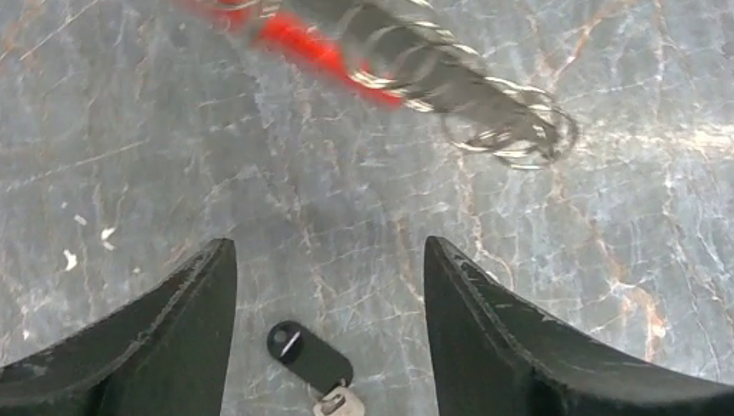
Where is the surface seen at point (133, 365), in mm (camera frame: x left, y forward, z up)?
(29, 77, -20)

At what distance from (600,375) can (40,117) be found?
34.6cm

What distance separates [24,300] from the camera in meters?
0.330

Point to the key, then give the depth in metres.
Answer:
(326,375), 0.314 metres

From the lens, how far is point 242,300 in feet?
1.063

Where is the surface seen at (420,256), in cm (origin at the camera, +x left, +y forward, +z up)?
(-2.7, 32.1, -2.4)

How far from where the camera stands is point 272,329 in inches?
12.17

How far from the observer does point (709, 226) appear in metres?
0.315

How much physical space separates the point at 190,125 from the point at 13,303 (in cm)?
13.8

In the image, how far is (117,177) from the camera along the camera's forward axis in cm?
33.3

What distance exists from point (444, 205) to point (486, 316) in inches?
8.93

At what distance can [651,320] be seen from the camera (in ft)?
1.027

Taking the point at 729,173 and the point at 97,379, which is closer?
the point at 97,379

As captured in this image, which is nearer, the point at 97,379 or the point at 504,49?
the point at 97,379

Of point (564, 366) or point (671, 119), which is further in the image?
point (671, 119)

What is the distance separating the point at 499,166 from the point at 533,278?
0.059 meters

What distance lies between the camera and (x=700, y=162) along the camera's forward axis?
31.8cm

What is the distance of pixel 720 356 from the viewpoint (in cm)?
31.0
